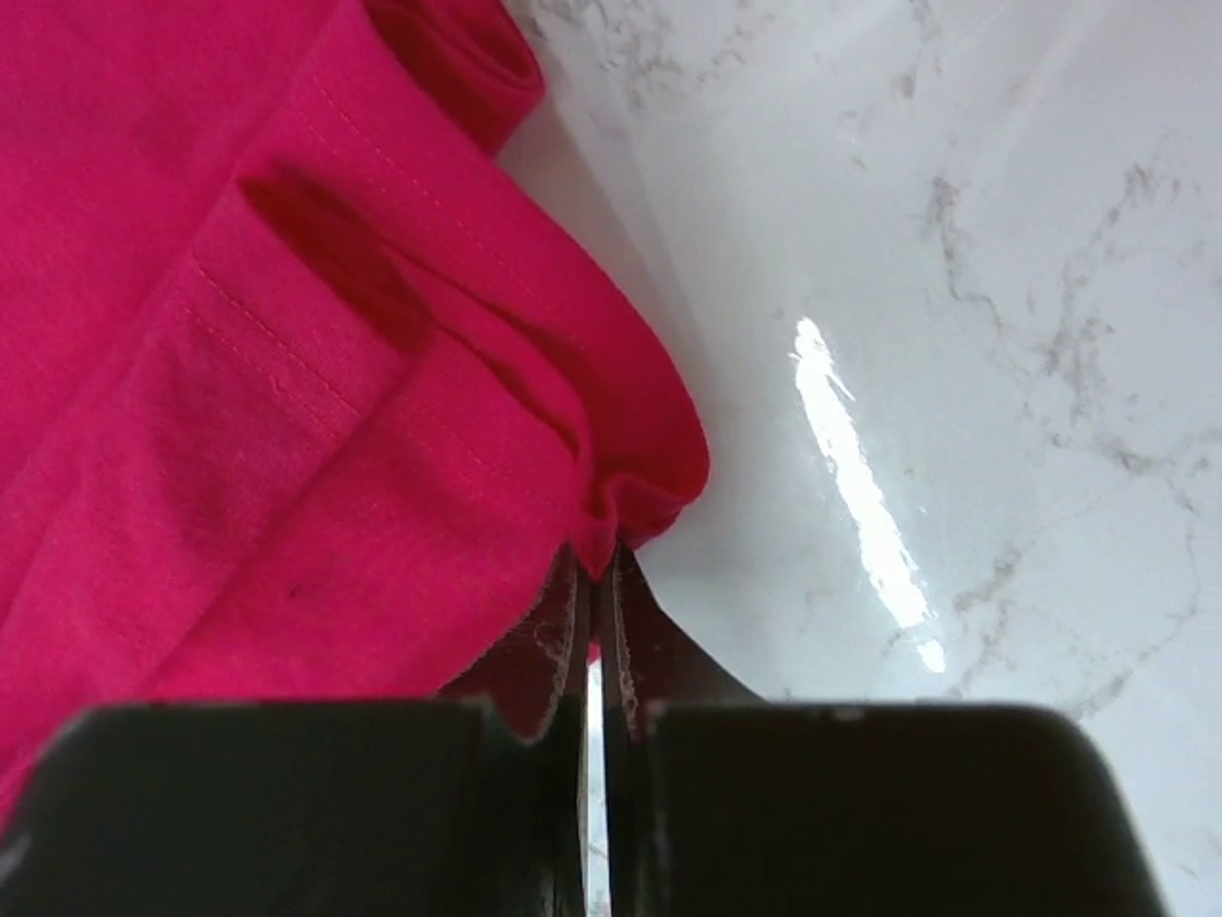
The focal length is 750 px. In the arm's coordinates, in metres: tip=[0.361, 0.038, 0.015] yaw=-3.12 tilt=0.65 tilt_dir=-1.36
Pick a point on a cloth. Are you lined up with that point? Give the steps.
Cloth: at (325, 390)
Going straight down, the gripper lands at: (598, 562)
Error right in the image ≈ -0.053 m
Error up in the image ≈ 0.034 m
Image right, in the arm's axes = (cos(yaw), sin(yaw)) = (cos(-3.12), sin(-3.12)) = (-1.000, -0.022)
Image up, in the arm's axes = (-sin(yaw), cos(yaw)) = (0.022, -1.000)
Move = error right × image right + error up × image up = -0.053 × (-1.000, -0.022) + 0.034 × (0.022, -1.000) = (0.054, -0.033) m
Target = tip + move = (0.361, 0.038) + (0.054, -0.033) = (0.415, 0.005) m
Length of the move = √(0.054² + (-0.033)²) = 0.063 m
Lined up (within 0.02 m)? 0.063 ≥ 0.02, so no
